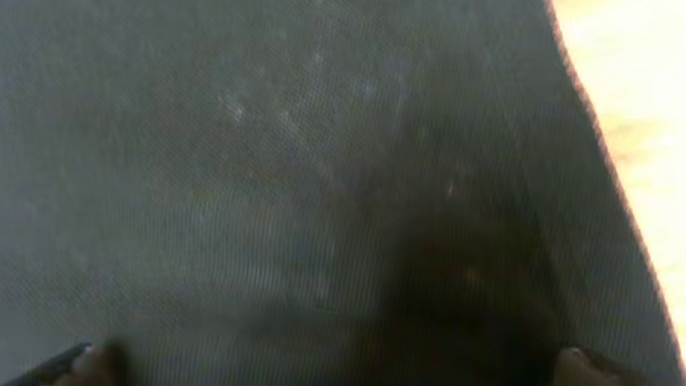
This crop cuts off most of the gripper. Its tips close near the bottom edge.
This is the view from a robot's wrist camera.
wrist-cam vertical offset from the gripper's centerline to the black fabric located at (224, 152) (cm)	up 3.2
